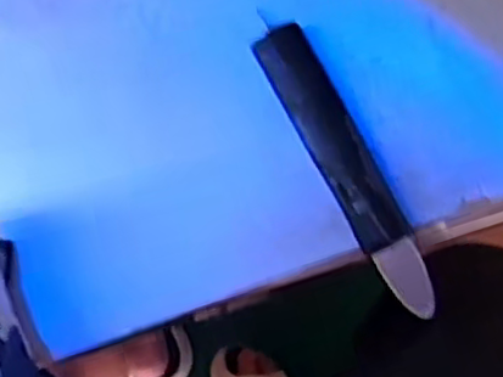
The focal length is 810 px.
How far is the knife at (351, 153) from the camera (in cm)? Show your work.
Edges: (271, 28), (432, 319)
Physical size across the line of sight: about 17.2 cm
Size in the image = sqrt((432 - 271)^2 + (319 - 28)^2) = 333 px
Depth = focal length * physical size / size in the image = 810 * 17.2 / 333 = 41.8 cm
